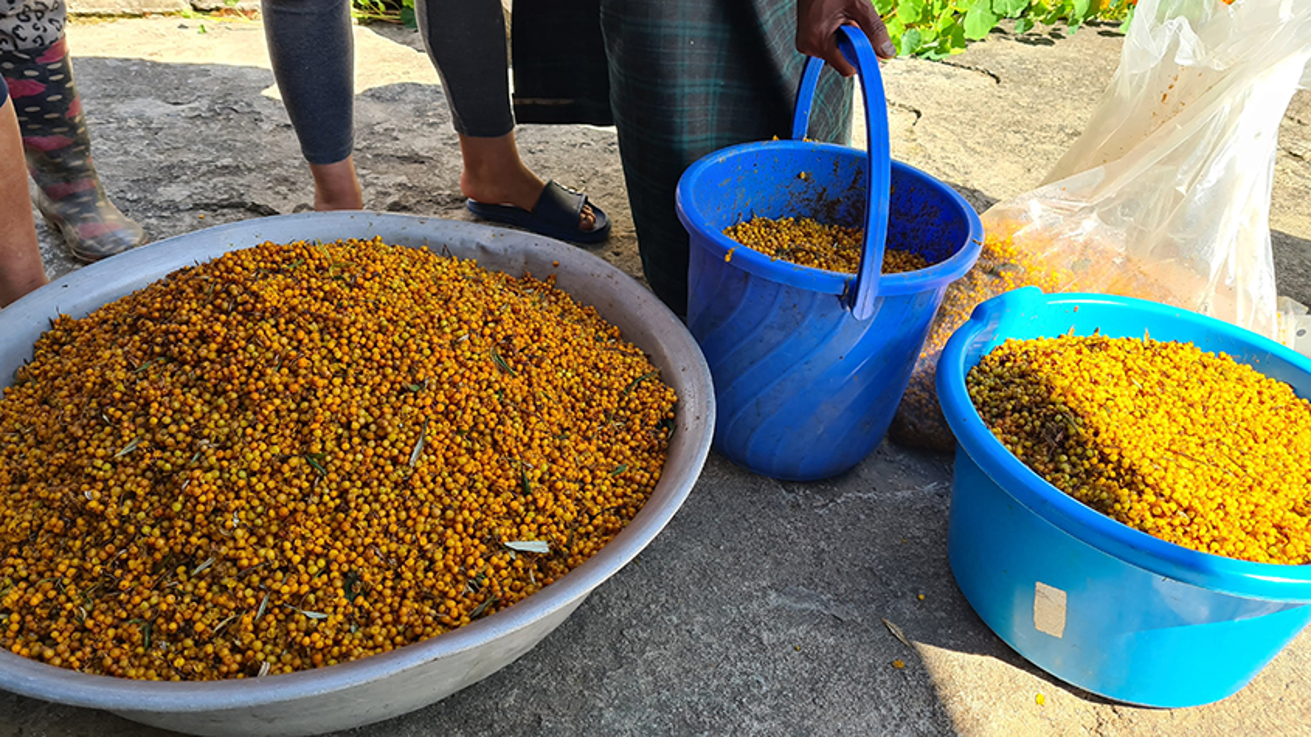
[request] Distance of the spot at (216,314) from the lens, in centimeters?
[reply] 87.7
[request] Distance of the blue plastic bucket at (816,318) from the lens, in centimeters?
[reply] 93.4
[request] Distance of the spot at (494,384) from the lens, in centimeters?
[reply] 89.3
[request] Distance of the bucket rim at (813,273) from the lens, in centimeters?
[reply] 90.3
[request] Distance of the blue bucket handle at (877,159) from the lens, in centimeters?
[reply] 87.3
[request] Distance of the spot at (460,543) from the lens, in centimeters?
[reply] 79.1
